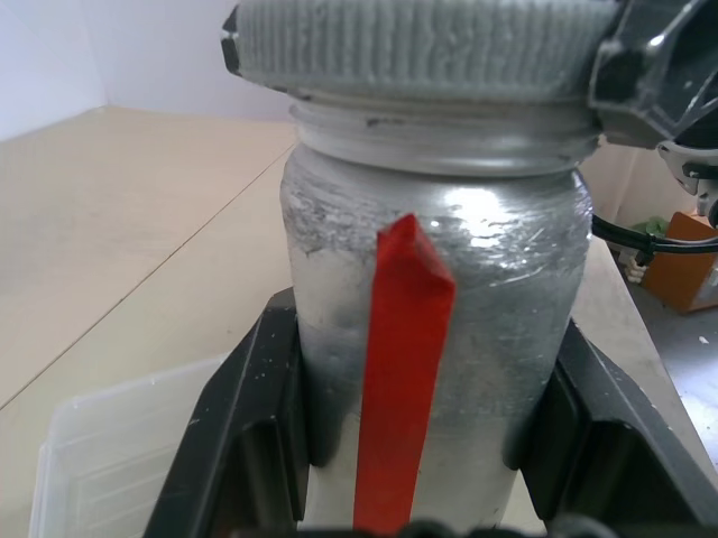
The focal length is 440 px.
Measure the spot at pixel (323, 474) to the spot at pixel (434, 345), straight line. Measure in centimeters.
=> About 3.7 centimeters.
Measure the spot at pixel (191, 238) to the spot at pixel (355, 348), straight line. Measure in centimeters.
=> About 38.2 centimeters.
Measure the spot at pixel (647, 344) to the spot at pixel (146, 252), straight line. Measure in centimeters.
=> About 39.8 centimeters.
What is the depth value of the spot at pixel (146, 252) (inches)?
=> 15.1 inches or so.
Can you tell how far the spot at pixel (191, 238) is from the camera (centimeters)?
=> About 40.7 centimeters from the camera.
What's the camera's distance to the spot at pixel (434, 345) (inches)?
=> I'd estimate 2.2 inches.
